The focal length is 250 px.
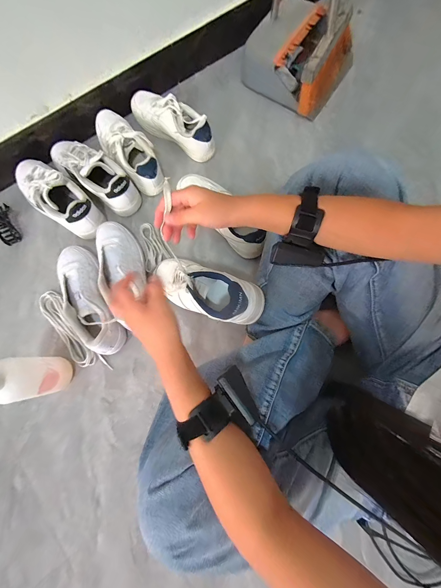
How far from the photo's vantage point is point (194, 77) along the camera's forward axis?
69.2 cm

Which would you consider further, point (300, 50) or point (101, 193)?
point (300, 50)

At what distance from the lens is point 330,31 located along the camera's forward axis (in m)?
0.614

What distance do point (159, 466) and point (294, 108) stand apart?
836mm

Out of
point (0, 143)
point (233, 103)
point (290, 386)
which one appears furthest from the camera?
point (233, 103)

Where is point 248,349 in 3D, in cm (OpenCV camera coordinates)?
(4.8, 9.3, 42.8)

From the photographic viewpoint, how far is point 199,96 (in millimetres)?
699

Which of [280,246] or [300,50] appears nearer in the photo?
[280,246]

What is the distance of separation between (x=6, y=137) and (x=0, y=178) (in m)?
0.107

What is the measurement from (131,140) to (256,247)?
0.374 m

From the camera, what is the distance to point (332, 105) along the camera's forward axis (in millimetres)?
677

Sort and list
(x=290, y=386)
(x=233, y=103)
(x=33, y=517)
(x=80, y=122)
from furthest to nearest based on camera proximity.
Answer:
1. (x=233, y=103)
2. (x=80, y=122)
3. (x=33, y=517)
4. (x=290, y=386)

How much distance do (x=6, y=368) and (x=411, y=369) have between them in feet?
2.087

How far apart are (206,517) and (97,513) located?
35.7 centimetres

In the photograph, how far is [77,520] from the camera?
0.485 meters

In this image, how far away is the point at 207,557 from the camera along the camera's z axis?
281 millimetres

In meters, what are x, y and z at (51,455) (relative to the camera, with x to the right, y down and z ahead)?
(-0.341, 0.327, 0.514)

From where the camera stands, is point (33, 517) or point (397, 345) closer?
point (397, 345)

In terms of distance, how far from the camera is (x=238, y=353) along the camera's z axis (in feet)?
1.395

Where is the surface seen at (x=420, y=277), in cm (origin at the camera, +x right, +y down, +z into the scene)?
(30.5, -2.5, 38.7)

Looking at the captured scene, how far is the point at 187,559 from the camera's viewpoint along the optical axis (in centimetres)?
27.5

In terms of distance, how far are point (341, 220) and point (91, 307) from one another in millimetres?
461

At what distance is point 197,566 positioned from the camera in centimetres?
27.8
